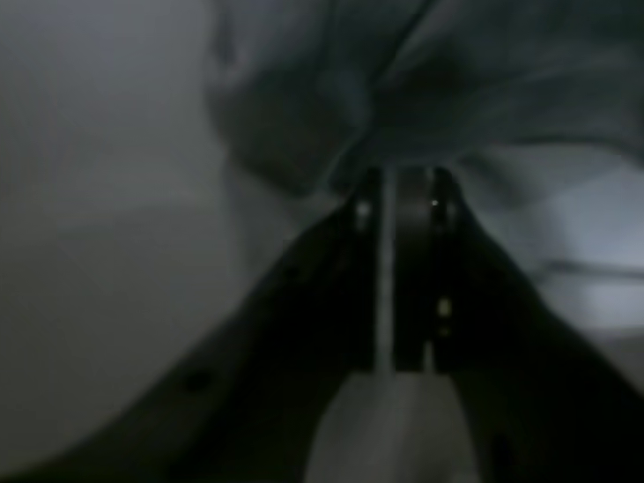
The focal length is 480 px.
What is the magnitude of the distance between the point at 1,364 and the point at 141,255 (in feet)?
0.162

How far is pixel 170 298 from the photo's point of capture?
16.3 cm

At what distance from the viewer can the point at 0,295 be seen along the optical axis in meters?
0.160

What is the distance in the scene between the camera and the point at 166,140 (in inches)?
6.43

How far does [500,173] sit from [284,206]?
3.13 inches

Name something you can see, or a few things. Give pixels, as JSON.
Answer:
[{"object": "grey fabric", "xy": [502, 51]}]

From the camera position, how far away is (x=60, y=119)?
16.2cm

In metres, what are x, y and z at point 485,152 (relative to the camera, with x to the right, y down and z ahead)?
(0.061, -0.033, 0.170)

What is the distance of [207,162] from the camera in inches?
6.46

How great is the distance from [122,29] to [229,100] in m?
0.040

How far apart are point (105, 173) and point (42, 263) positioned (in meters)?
0.032

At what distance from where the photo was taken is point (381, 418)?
0.551ft

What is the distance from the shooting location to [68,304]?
6.36 inches

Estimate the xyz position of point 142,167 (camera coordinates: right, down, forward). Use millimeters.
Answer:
(-56, -24, 163)

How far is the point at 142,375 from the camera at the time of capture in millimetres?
163
